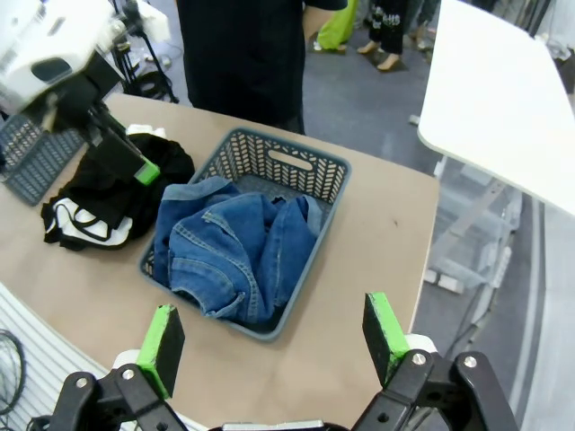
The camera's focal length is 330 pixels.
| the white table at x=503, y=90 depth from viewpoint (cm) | 84.5 |
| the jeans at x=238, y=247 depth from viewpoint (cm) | 42.4 |
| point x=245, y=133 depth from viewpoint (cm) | 54.9 |
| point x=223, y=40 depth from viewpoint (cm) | 65.3 |
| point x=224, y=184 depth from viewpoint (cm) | 49.3 |
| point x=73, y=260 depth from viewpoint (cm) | 56.0 |
